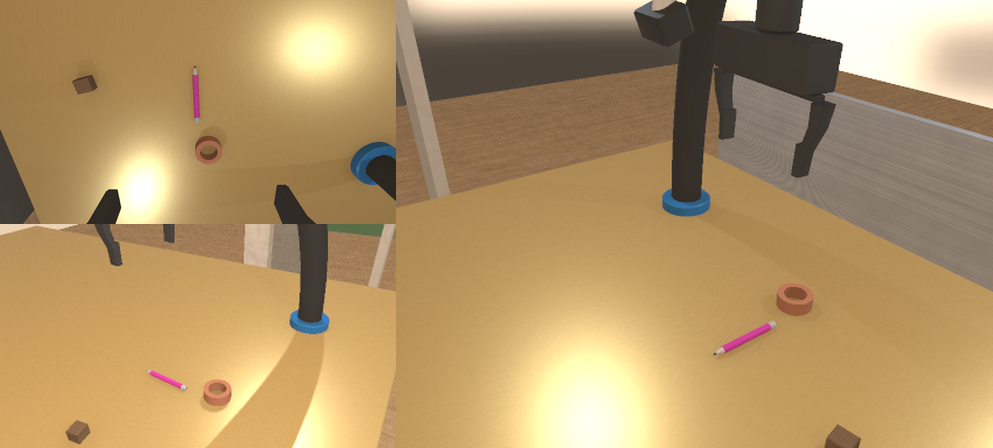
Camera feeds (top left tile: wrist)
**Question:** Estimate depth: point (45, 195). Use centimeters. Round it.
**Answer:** In this image, the depth of point (45, 195) is roughly 46 cm.

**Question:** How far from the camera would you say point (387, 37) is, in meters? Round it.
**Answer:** In camera coordinates, point (387, 37) has a depth of 0.37 m.

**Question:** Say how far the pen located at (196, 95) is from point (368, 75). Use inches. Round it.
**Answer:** The pen located at (196, 95) and point (368, 75) are 12 in apart.

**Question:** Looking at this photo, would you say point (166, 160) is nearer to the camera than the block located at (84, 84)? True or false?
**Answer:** false

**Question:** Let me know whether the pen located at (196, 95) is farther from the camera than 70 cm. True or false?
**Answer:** false

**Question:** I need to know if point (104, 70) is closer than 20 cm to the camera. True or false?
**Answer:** false

